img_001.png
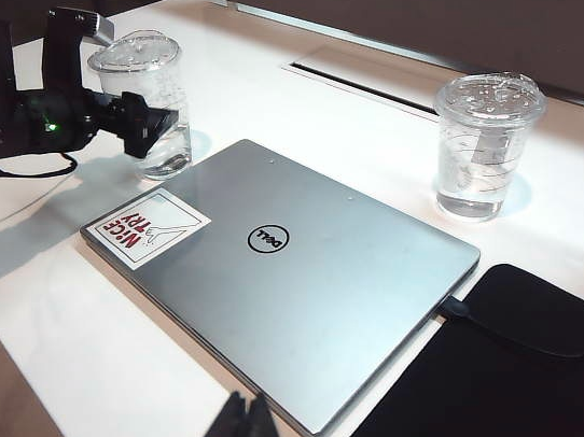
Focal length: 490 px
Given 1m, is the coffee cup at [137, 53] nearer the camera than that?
Yes.
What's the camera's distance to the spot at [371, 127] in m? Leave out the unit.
0.66
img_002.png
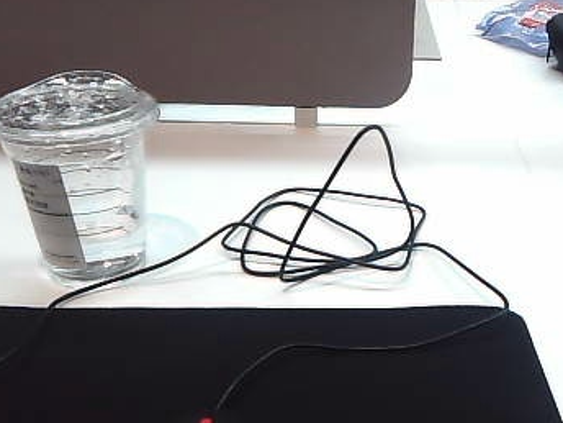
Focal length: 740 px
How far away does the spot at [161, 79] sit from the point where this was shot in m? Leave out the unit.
0.74
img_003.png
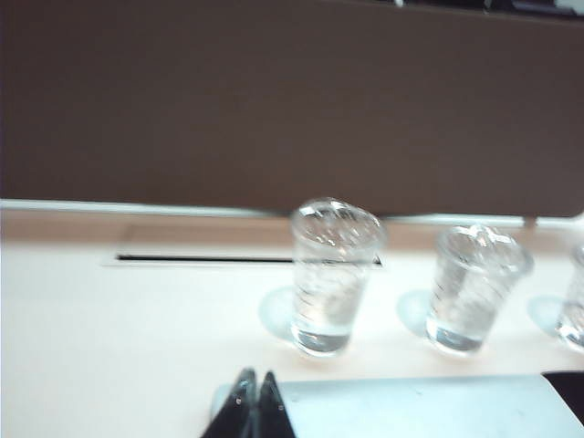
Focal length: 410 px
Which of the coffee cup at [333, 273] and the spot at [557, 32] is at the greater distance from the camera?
spot at [557, 32]
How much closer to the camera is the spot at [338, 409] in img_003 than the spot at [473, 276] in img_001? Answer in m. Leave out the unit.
0.08
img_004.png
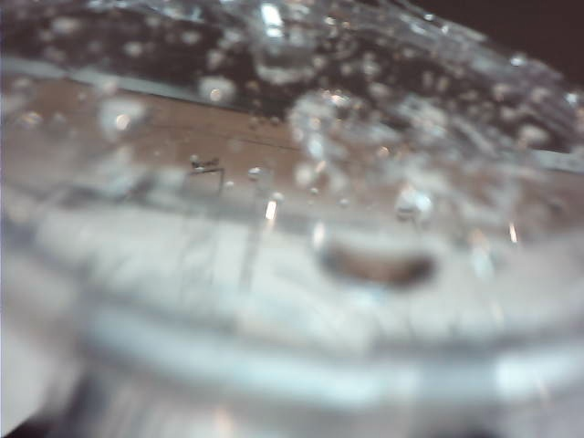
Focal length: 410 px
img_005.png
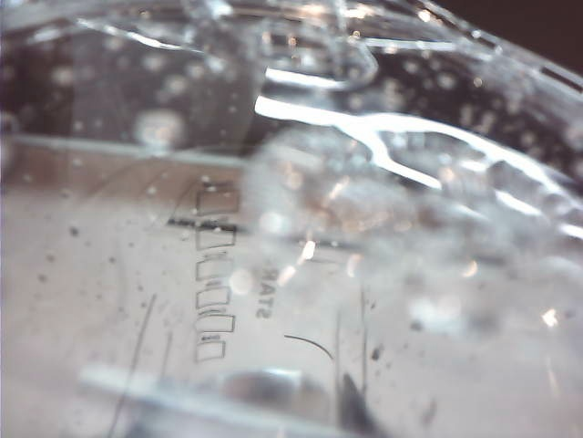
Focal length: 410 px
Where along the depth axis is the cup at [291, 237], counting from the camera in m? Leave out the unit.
0.35
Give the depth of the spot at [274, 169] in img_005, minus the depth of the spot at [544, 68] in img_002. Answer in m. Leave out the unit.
-0.53
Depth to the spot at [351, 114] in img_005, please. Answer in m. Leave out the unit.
0.48
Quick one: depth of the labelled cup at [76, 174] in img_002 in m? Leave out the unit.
0.44
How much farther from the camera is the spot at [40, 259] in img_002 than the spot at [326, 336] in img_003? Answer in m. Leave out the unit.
0.08
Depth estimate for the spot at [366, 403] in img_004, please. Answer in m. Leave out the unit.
0.18
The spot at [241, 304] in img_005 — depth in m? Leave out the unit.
0.30
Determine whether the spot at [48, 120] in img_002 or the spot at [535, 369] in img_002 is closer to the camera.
spot at [535, 369] in img_002
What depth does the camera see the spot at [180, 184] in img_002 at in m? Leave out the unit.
0.62
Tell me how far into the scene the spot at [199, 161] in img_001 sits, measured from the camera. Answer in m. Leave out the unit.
0.62
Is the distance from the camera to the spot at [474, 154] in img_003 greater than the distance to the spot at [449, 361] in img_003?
Yes.
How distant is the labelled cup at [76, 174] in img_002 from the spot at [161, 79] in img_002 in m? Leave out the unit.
0.32
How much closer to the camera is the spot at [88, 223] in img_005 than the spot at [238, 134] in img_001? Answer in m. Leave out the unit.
0.34
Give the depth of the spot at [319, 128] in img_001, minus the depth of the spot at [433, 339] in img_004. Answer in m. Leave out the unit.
0.45
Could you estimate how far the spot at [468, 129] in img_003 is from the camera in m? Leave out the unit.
0.66
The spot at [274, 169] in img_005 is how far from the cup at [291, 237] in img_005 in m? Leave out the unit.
0.09
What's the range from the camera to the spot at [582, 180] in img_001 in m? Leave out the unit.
0.55
